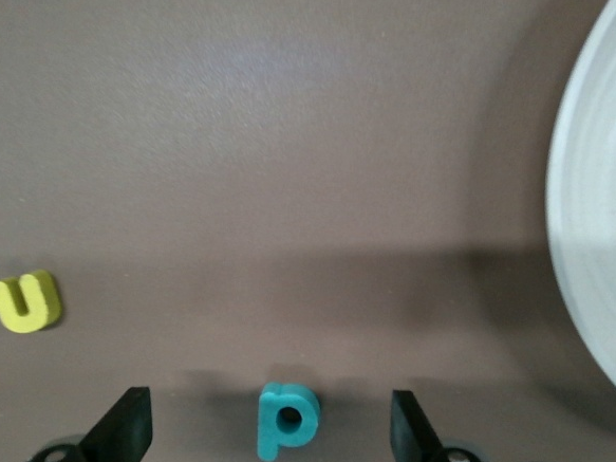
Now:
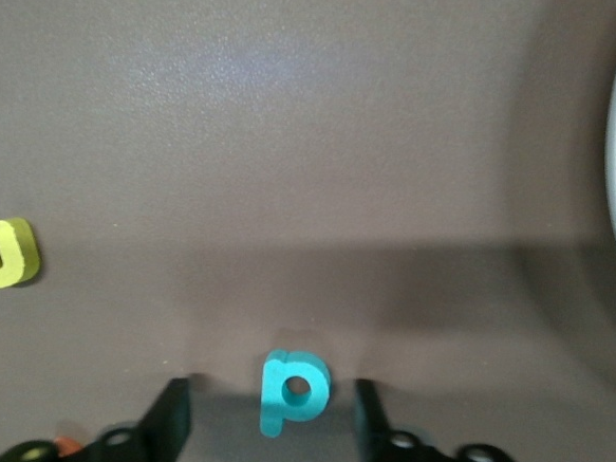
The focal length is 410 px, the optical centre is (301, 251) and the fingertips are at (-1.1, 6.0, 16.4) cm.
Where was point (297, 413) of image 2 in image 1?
[290, 440]
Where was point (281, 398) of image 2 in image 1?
[275, 426]
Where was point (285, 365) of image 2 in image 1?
[279, 397]
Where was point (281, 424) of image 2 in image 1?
[277, 449]
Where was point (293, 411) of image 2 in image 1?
[286, 438]
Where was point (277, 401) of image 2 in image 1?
[272, 429]
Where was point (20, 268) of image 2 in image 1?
[44, 315]
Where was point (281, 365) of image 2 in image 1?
[275, 397]
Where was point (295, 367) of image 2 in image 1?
[287, 399]
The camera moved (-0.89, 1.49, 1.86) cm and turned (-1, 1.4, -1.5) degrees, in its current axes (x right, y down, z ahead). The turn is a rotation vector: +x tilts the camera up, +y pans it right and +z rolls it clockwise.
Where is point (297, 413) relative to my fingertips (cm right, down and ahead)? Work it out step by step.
Same point in image 1: (290, 440)
Lens distortion: small
Corrected for the turn = (290, 440) rotated by (1, -1.4, 1.5) degrees = (275, 431)
Shift in x = 275 − 297 = -22 px
Pixels from centre = 275 − 301 = -26 px
Depth = (focal length × move right − pixels from centre × move ahead) / shift = (410 × (-0.89) − (-26) × 1.86) / (-22) = (-364.9 − (-48.36)) / (-22) = -316.54 / (-22) = 14.4 cm
Right of the camera = (x − centre x) × depth / focal length = (297 − 301) × 14.4 / 410 = -0.1 cm
Down from the camera = (y − centre y) × depth / focal length = (413 − 251) × 14.4 / 410 = 5.7 cm
Offset = (right, down, depth) − fingertips = (-0.1, 5.7, 14.4) − (-1.1, 6.0, 16.4) = (1.0, -0.3, -2.0) cm
If I closed now, would that point be between the fingertips? yes
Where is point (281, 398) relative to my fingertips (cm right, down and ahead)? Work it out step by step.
Same point in image 1: (275, 426)
Lens distortion: small
Corrected for the turn = (275, 426) rotated by (1, -1.4, 1.5) degrees = (261, 417)
Shift in x = 261 − 281 = -20 px
Pixels from centre = 261 − 301 = -40 px
Depth = (focal length × move right − pixels from centre × move ahead) / shift = (410 × (-0.89) − (-40) × 1.86) / (-20) = (-364.9 − (-74.4)) / (-20) = -290.5 / (-20) = 14.5 cm
Right of the camera = (x − centre x) × depth / focal length = (281 − 301) × 14.5 / 410 = -0.7 cm
Down from the camera = (y − centre y) × depth / focal length = (398 − 251) × 14.5 / 410 = 5.2 cm
Offset = (right, down, depth) − fingertips = (-0.7, 5.2, 14.5) − (-1.1, 6.0, 16.4) = (0.4, -0.8, -1.9) cm
If I closed now, would that point be between the fingertips? yes
